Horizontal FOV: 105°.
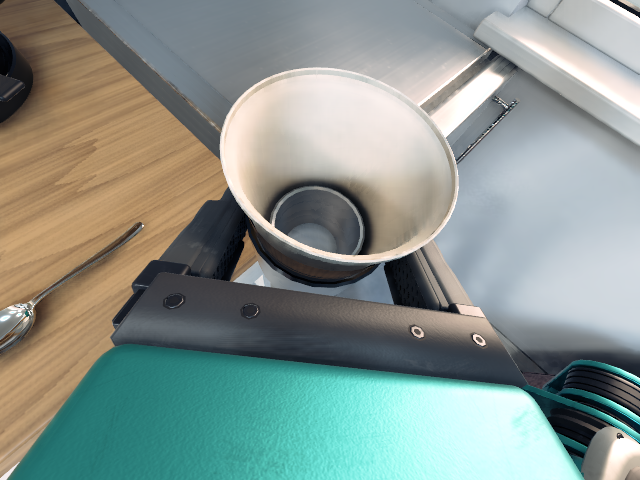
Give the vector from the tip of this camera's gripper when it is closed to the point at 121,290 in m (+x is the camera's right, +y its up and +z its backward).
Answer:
(-0.169, -0.059, -0.056)

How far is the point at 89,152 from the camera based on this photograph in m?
0.254

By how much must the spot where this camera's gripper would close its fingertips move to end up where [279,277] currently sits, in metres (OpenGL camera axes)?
(-0.022, -0.036, 0.022)

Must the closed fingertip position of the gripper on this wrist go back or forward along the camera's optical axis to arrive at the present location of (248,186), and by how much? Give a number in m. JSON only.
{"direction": "back", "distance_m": 0.041}

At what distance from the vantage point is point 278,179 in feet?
0.484

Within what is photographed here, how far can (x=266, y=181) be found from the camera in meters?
0.137

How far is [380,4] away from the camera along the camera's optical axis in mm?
471

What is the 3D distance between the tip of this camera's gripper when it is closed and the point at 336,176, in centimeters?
2.8

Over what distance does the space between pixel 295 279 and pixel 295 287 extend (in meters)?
0.015

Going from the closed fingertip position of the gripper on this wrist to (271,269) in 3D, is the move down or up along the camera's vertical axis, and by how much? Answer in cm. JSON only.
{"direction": "down", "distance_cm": 3.1}

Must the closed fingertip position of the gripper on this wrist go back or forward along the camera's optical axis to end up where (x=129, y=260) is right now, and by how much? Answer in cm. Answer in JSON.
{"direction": "forward", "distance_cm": 6.7}

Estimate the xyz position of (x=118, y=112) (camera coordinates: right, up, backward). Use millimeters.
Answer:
(-228, 144, -279)

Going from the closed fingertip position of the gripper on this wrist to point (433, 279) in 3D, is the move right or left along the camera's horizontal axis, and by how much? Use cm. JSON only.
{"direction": "right", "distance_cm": 4.6}

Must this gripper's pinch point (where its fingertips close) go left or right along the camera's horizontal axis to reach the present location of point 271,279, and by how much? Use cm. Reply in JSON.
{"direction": "left", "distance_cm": 3.1}

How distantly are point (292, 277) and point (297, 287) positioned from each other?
0.014 m

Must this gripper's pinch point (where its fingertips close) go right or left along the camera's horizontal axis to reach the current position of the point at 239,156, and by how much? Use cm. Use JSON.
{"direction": "left", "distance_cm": 3.2}

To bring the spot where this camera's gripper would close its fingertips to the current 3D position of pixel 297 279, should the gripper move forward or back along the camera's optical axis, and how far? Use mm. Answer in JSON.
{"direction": "back", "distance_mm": 32}

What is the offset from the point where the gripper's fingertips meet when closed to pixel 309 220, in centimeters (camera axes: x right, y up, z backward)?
(-0.9, -0.1, -3.8)

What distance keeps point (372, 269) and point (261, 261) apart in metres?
0.059

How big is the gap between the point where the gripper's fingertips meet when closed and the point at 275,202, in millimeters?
32
